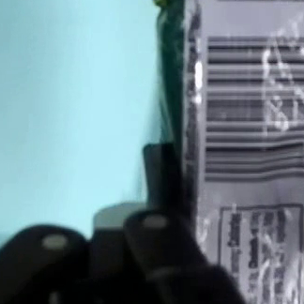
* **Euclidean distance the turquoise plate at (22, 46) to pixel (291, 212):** 6 in.
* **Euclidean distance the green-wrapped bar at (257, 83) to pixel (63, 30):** 5 in.
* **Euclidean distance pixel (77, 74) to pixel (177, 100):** 5 in.
